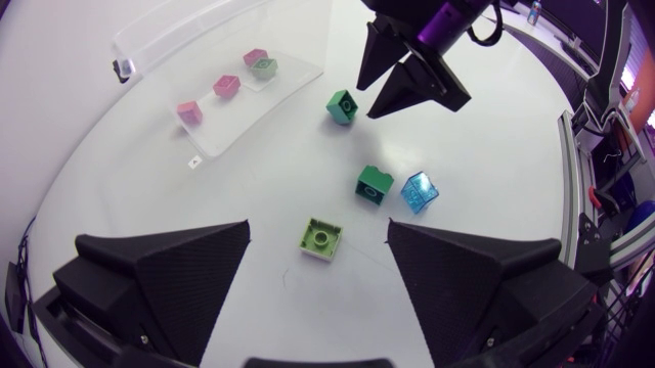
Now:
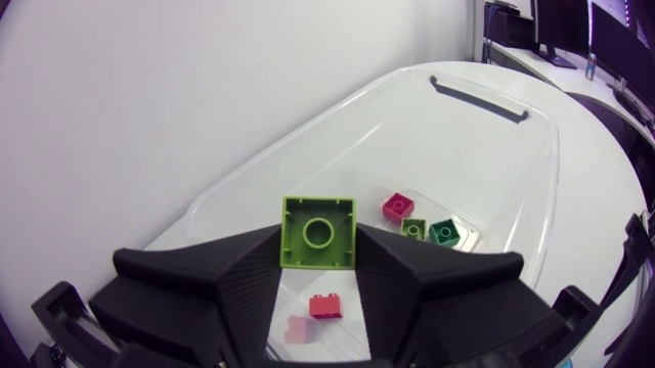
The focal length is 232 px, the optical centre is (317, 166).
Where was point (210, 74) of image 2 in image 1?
out of view
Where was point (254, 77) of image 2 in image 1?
out of view
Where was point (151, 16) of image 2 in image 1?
out of view
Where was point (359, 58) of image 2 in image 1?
out of view
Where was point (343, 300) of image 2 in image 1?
[204, 114]
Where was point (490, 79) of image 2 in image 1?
out of view
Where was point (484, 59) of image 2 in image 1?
out of view
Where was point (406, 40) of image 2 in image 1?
out of view
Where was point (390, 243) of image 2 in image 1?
on the gripper
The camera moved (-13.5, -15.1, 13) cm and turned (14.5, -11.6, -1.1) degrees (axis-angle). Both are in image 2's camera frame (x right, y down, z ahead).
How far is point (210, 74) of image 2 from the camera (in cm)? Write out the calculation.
Same point in image 1: out of view, so can't triangulate
Estimated depth ≈ 33.6 cm
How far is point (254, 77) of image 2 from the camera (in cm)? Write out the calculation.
Same point in image 1: out of view, so can't triangulate
Estimated depth ≈ 39.9 cm
